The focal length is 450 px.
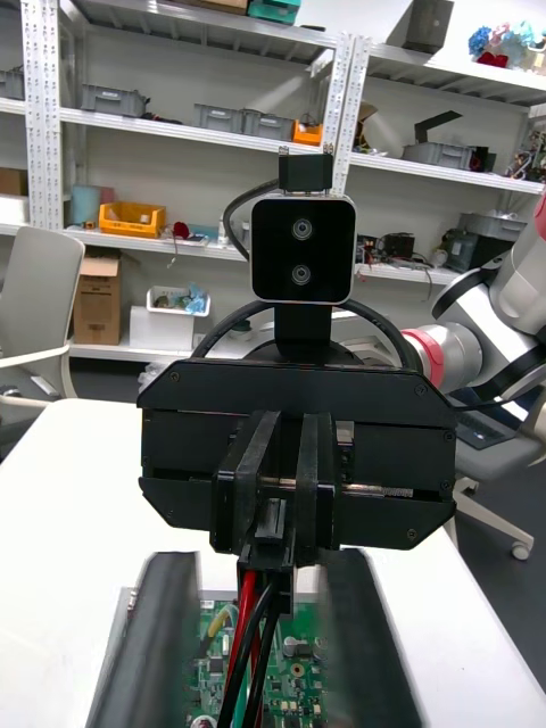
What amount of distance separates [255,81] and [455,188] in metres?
1.388

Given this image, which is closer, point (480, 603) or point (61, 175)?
point (480, 603)

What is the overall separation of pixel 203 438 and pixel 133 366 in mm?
2682

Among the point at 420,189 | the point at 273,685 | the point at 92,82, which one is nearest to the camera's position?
the point at 273,685

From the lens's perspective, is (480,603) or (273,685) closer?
(273,685)

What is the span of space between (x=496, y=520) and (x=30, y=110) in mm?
2678

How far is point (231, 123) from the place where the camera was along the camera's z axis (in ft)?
7.097

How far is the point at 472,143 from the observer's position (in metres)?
2.671

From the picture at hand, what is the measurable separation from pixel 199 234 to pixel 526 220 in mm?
1994

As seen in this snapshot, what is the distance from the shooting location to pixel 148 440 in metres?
0.172

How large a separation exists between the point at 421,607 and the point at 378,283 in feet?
8.199

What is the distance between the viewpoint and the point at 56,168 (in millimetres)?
2151

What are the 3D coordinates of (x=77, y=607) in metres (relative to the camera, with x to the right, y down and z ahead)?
(-0.219, 0.283, 0.507)

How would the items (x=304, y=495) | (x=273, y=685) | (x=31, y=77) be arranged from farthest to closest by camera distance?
(x=31, y=77)
(x=273, y=685)
(x=304, y=495)

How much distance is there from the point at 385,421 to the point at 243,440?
59mm

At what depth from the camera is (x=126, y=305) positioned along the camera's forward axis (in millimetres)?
2765

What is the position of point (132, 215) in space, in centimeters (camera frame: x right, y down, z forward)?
(-77.0, -82.9, 250.8)

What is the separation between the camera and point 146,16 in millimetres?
2034

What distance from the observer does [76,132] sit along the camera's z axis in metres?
2.381

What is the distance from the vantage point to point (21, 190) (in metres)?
2.379

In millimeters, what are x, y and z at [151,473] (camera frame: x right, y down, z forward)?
(-46, 43, 174)

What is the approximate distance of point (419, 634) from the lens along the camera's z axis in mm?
536

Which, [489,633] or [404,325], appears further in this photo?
[404,325]
